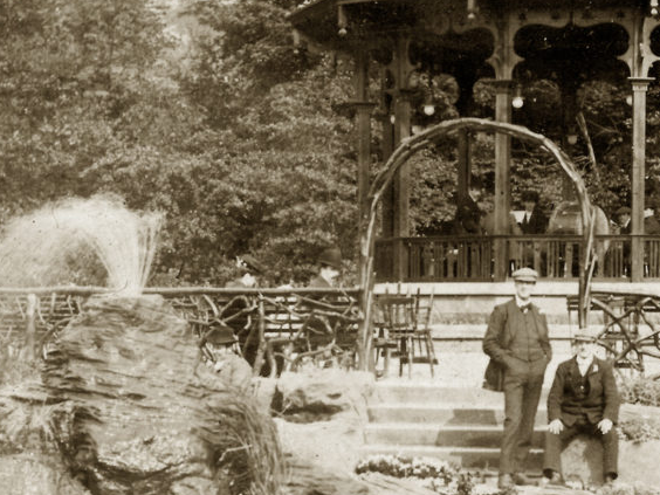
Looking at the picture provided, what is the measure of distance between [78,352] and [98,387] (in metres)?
0.33

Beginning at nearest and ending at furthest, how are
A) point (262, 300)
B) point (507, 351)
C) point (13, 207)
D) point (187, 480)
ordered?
point (187, 480) < point (507, 351) < point (262, 300) < point (13, 207)

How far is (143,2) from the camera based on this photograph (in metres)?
41.3

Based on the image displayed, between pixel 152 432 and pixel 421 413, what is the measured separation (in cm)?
694

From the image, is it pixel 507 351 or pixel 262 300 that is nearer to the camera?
pixel 507 351

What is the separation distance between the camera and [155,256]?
36.7 m

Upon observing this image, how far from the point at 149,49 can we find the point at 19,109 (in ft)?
20.6

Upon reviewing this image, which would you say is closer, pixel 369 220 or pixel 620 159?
pixel 369 220

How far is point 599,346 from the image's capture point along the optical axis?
716 inches

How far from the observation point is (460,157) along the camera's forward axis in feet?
86.2

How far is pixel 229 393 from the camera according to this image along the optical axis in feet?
33.7

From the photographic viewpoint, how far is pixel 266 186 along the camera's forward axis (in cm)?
3545

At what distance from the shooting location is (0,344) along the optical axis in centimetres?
1784

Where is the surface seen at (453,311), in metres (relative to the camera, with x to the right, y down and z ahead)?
(1.69, 0.88, 21.03)

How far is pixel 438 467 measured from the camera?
1458cm

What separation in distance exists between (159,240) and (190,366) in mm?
25569

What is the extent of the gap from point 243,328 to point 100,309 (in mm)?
7630

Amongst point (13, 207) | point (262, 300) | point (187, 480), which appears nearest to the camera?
point (187, 480)

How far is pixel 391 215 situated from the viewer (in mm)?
25107

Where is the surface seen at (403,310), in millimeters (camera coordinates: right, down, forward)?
(902, 780, 19022)

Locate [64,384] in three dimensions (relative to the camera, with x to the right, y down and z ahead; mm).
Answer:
(-1711, 886, 10106)

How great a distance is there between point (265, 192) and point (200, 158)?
1.71 metres

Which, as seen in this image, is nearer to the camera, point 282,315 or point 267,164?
point 282,315
